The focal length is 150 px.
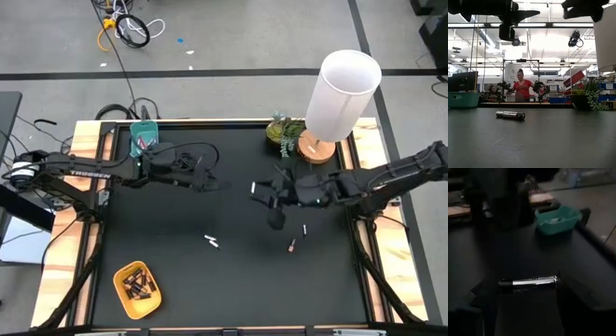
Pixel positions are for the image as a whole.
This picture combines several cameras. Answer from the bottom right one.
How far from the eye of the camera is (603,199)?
2845 millimetres

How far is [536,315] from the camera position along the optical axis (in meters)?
0.35

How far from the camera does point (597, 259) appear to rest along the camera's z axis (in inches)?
20.03

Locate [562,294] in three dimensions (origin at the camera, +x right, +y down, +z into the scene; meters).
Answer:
(0.018, 0.026, 0.098)

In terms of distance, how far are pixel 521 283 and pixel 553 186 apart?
3335 millimetres

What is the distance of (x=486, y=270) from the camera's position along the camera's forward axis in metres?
0.43

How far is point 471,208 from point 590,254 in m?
0.46

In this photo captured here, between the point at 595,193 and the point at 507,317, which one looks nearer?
the point at 507,317

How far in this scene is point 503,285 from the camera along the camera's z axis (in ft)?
0.33

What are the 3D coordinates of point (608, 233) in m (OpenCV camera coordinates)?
(0.971, -0.243, 2.108)

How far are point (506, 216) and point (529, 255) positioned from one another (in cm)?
34.0

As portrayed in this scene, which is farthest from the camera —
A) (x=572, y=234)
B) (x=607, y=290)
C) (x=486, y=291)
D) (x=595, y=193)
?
(x=595, y=193)

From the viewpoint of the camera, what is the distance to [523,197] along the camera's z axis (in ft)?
0.63

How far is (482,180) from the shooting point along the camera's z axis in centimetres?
13.4

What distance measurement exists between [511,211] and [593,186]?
3623 mm

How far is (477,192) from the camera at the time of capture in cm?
51.4

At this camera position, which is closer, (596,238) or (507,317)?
(507,317)
